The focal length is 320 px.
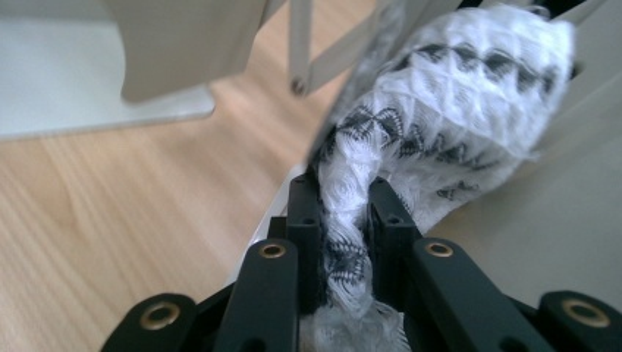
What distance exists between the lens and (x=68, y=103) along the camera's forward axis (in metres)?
0.160

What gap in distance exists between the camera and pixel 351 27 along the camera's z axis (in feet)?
1.149

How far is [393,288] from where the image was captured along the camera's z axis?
0.257 feet

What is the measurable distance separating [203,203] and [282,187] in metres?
0.045

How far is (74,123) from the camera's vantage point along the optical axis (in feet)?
0.506

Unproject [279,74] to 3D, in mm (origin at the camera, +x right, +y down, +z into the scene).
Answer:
(-24, -78, 246)

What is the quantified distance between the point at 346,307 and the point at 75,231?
0.116m

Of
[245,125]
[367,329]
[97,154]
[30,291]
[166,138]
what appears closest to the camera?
[367,329]

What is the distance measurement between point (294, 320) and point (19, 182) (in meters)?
0.143

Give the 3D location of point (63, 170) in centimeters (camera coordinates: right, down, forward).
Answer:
(-10.9, -0.2, 14.0)

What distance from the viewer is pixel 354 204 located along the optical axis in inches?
3.37

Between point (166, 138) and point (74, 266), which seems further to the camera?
point (166, 138)

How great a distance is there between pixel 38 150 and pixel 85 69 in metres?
0.060

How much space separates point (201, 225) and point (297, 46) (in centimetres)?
10.3

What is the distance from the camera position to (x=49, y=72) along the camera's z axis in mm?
167

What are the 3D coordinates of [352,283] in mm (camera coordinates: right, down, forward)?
(10, 27, 79)

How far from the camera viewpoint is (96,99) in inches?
6.61

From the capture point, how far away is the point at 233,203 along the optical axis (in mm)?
164

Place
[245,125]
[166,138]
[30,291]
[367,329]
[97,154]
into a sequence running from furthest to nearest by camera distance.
1. [245,125]
2. [166,138]
3. [97,154]
4. [30,291]
5. [367,329]

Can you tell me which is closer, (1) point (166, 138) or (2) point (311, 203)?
(2) point (311, 203)

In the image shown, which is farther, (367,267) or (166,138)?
(166,138)

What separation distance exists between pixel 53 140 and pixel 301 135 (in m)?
0.132

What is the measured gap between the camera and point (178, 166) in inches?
6.45
